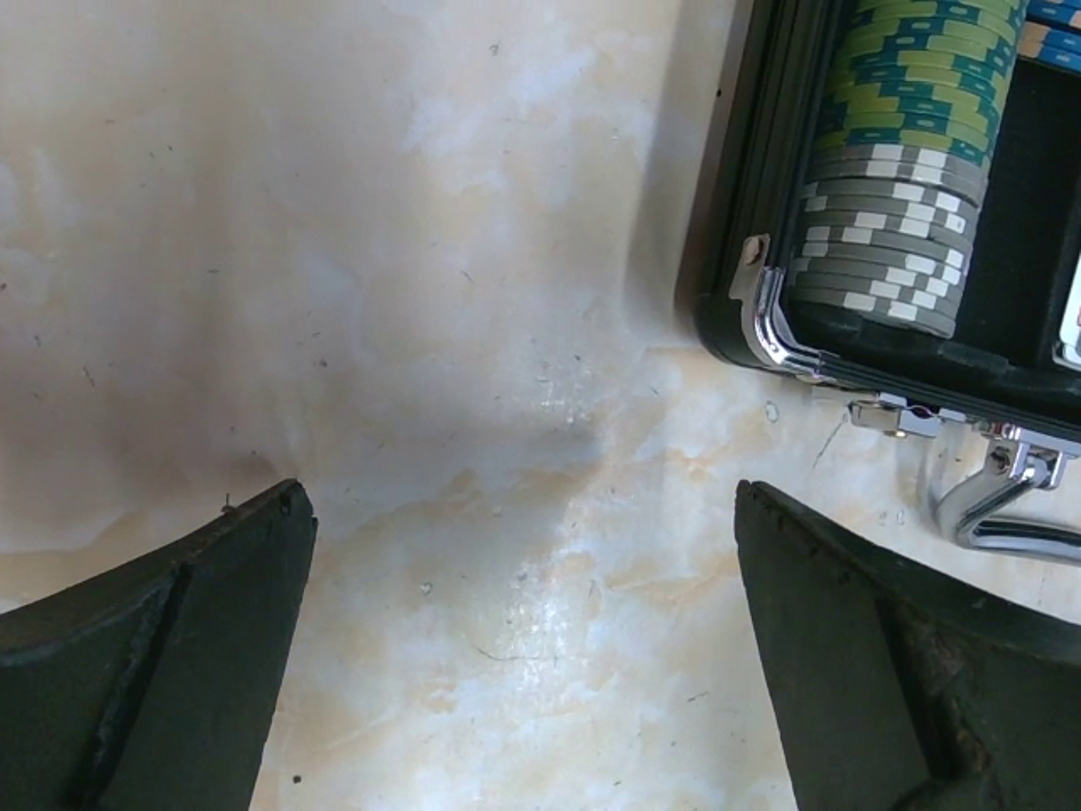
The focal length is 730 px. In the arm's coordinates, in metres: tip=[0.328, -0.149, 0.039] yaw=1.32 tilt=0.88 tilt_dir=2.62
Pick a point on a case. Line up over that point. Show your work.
Case: at (1054, 414)
Spot straight below the gripper: (488, 483)
Gap right in the image ≈ 0.150 m
Gap up in the image ≈ 0.017 m
Image right, in the arm's axes = (cos(yaw), sin(yaw)) = (cos(1.32), sin(1.32)) = (0.248, 0.969)
Image up, in the arm's axes = (-sin(yaw), cos(yaw)) = (-0.969, 0.248)
Move = gap right × image right + gap up × image up = 0.150 × (0.248, 0.969) + 0.017 × (-0.969, 0.248) = (0.021, 0.150) m
New position = tip + move = (0.328, -0.149) + (0.021, 0.150) = (0.349, 0.001) m
Length of the move = √(0.021² + 0.150²) = 0.151 m
Lined up already (within 0.02 m)? 0.151 ≥ 0.02, so no
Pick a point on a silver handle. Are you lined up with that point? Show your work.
Silver handle: at (1024, 465)
Spot straight below the gripper: (488, 483)
Gap right in the image ≈ 0.136 m
Gap up in the image ≈ 0.003 m
Image right, in the arm's axes = (cos(yaw), sin(yaw)) = (cos(1.32), sin(1.32)) = (0.248, 0.969)
Image up, in the arm's axes = (-sin(yaw), cos(yaw)) = (-0.969, 0.248)
Move = gap right × image right + gap up × image up = 0.136 × (0.248, 0.969) + 0.003 × (-0.969, 0.248) = (0.031, 0.133) m
New position = tip + move = (0.328, -0.149) + (0.031, 0.133) = (0.359, -0.016) m
Length of the move = √(0.031² + 0.133²) = 0.137 m
Lined up (within 0.02 m)? 0.137 ≥ 0.02, so no
